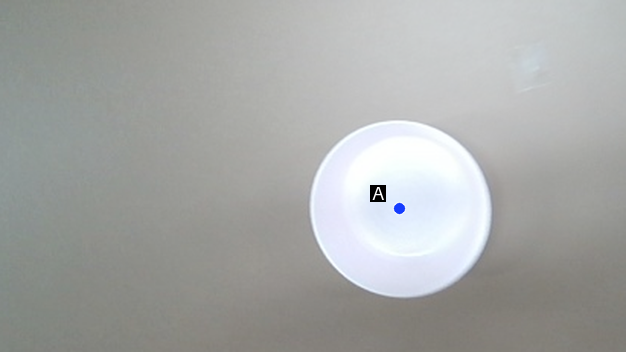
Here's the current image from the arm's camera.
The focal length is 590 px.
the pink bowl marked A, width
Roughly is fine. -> roughly 5 inches
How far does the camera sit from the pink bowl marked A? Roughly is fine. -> roughly 17 inches
